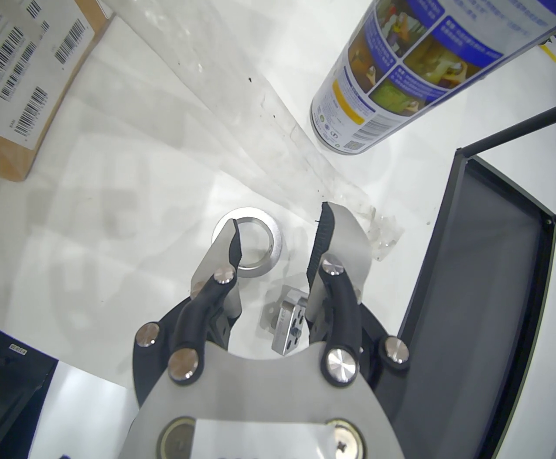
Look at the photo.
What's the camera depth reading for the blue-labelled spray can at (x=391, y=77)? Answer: 9.2 centimetres
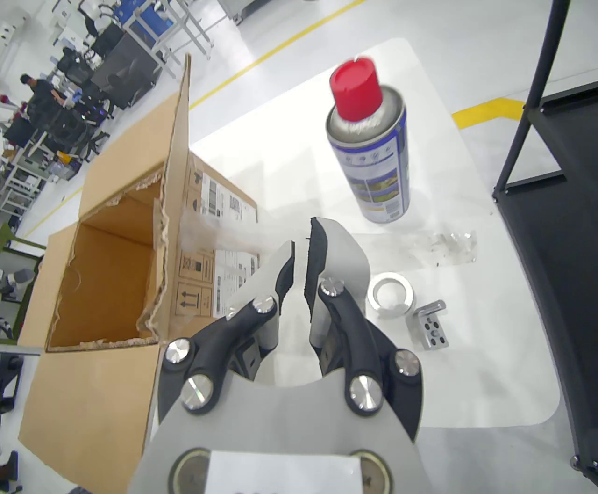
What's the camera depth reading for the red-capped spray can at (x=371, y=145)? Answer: 16.6 centimetres
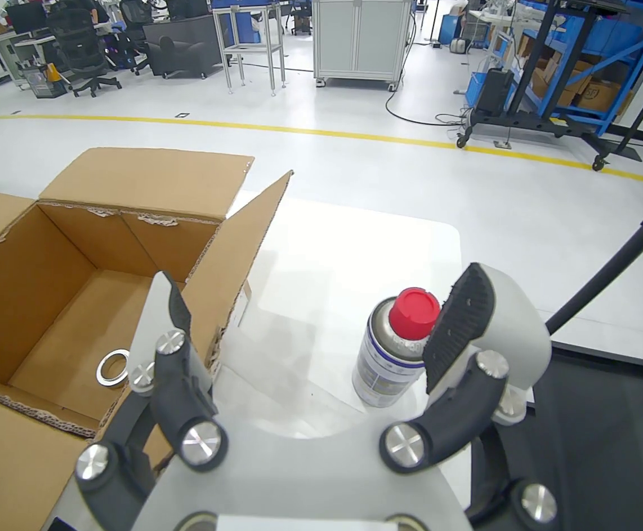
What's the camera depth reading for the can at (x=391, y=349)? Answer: 21.8 centimetres
